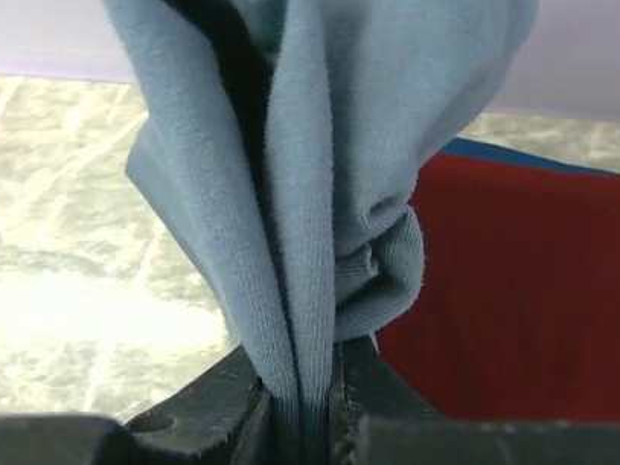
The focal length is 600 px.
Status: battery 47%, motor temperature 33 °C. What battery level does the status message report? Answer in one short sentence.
The battery level is 47%.
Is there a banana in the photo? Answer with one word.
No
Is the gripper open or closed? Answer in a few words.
Closed on some fabric
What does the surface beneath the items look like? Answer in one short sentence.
It is a pale, greyish surface with a mottled pattern and light streaks.
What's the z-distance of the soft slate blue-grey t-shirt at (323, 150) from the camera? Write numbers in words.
ten centimetres
